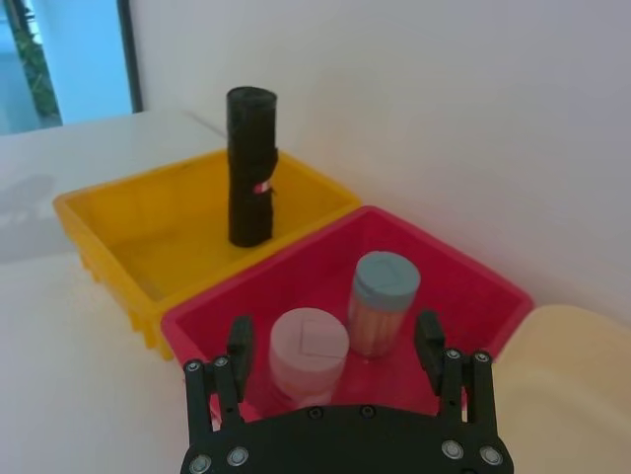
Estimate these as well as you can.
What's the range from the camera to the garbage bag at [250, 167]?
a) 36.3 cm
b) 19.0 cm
a
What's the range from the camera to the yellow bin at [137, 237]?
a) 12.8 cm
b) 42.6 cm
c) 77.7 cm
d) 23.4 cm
b
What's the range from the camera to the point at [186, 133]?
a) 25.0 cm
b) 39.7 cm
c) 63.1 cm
c
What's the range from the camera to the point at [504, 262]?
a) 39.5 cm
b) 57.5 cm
a
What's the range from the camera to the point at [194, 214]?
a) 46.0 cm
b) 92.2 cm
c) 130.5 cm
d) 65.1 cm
a
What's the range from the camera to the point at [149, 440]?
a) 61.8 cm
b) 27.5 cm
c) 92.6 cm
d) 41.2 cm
b
